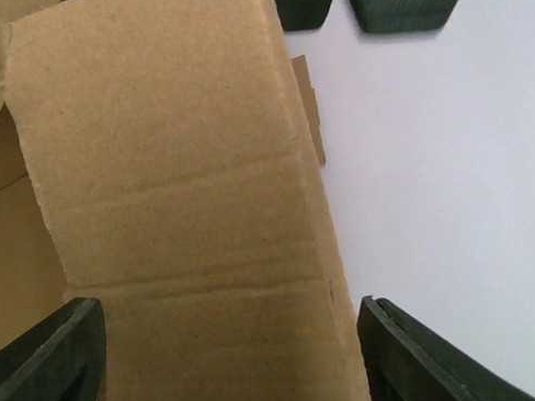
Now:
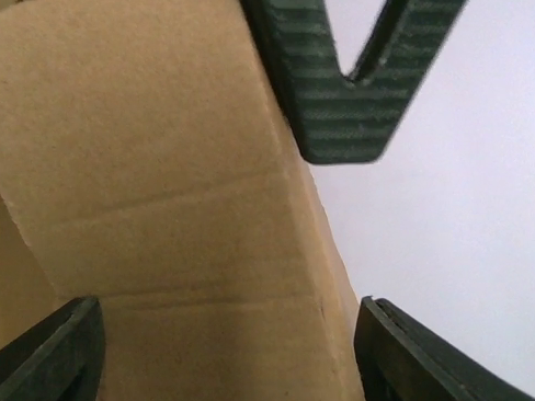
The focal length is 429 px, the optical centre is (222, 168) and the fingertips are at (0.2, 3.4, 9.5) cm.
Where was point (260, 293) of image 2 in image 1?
[270, 278]
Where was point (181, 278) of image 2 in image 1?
[193, 263]
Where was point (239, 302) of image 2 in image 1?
[249, 288]
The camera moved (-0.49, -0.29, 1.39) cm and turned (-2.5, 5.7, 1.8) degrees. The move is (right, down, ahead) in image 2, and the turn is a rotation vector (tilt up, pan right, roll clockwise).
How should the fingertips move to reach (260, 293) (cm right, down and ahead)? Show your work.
Match in image 1: (270, 278)
Lens distortion: small
With the camera's turn undone = (270, 278) rotated by (2.5, -5.7, -1.8) degrees = (230, 257)
Parallax in y = 257 − 293 = -36 px
Pixels from centre = 257 − 168 = 89 px
Depth = (focal length × move down − pixels from centre × move ahead) ÷ parallax = (429 × (-0.29) − 89 × 1.39) ÷ (-36) = (-124.41 − 123.71) ÷ (-36) = -248.12 ÷ (-36) = 6.9 cm
Right of the camera = (x − centre x) × depth ÷ focal length = (260 − 222) × 6.9 ÷ 429 = 0.6 cm
Down from the camera = (y − centre y) × depth ÷ focal length = (293 − 168) × 6.9 ÷ 429 = 2.0 cm
From the fingertips = (right, down, depth) − fingertips = (0.6, 2.0, 6.9) − (0.2, 3.4, 9.5) = (0.4, -1.4, -2.6) cm
If I closed now, would that point be between the fingertips? no
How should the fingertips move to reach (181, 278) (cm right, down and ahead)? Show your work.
Match in image 1: (193, 263)
Lens distortion: small
With the camera's turn undone = (193, 263) rotated by (2.5, -5.7, -1.8) degrees = (153, 246)
Parallax in y = 246 − 278 = -32 px
Pixels from centre = 246 − 168 = 78 px
Depth = (focal length × move down − pixels from centre × move ahead) ÷ parallax = (429 × (-0.29) − 78 × 1.39) ÷ (-32) = (-124.41 − 108.42) ÷ (-32) = -232.83 ÷ (-32) = 7.3 cm
Right of the camera = (x − centre x) × depth ÷ focal length = (181 − 222) × 7.3 ÷ 429 = -0.7 cm
Down from the camera = (y − centre y) × depth ÷ focal length = (278 − 168) × 7.3 ÷ 429 = 1.9 cm
From the fingertips = (right, down, depth) − fingertips = (-0.7, 1.9, 7.3) − (0.2, 3.4, 9.5) = (-0.9, -1.5, -2.2) cm
If I closed now, would that point be between the fingertips? no
